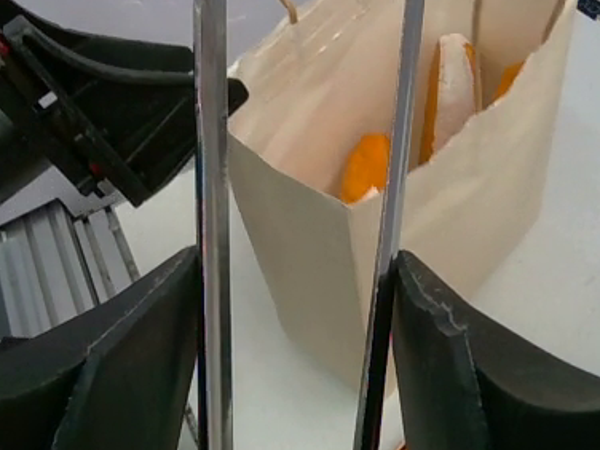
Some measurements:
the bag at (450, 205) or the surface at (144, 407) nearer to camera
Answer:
The surface at (144, 407).
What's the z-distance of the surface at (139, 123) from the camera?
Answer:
~31.1 cm.
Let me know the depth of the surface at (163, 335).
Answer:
~11.4 cm.
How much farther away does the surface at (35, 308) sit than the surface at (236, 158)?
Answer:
~33.9 cm.
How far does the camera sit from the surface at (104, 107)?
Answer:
~29.8 cm.
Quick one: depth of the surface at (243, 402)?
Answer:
~58.2 cm.
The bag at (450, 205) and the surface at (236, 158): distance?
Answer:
~14.3 cm.
